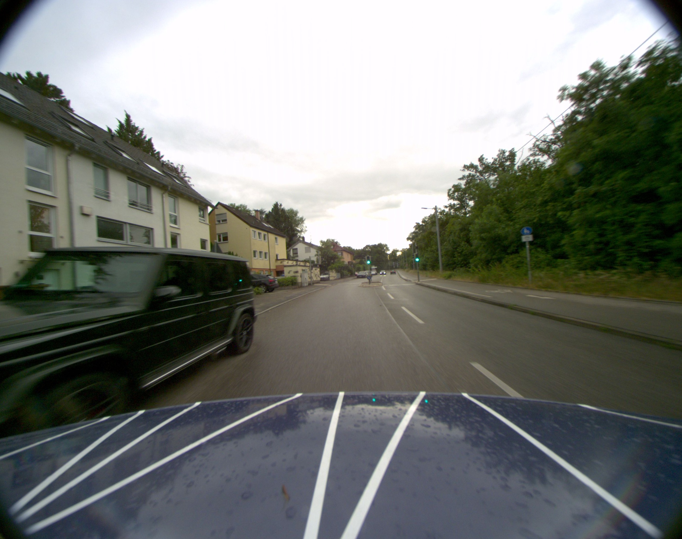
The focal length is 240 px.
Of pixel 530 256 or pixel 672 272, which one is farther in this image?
pixel 530 256

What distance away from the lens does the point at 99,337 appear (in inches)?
86.4

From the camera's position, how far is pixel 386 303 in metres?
11.7

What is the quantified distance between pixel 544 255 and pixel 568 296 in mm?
6732

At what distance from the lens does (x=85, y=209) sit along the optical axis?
11821 mm

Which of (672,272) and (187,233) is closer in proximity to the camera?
(672,272)

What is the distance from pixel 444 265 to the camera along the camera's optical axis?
102ft

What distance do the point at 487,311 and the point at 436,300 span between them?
3.24 metres

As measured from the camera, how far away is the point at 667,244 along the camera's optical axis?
8.04 meters

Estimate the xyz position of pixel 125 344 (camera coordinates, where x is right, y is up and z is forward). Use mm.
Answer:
(-2157, -724, 2387)

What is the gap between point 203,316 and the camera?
11.8 ft

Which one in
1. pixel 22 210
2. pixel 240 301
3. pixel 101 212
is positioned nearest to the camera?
pixel 240 301

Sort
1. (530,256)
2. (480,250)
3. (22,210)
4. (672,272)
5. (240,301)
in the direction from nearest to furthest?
(240,301)
(672,272)
(22,210)
(530,256)
(480,250)

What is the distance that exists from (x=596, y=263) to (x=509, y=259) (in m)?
6.30

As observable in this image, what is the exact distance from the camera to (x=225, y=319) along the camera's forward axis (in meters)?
4.22

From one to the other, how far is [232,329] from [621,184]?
1403cm

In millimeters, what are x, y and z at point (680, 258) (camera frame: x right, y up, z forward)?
(10364, 406, 7335)

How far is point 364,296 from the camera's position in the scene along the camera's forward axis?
15.1m

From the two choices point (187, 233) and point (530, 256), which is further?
point (187, 233)

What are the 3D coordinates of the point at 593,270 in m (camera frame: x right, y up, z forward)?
(10.62, 0.08, 10.14)

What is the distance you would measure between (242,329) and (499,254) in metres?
18.5

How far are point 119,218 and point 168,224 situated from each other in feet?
11.2

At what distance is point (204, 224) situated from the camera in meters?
20.8
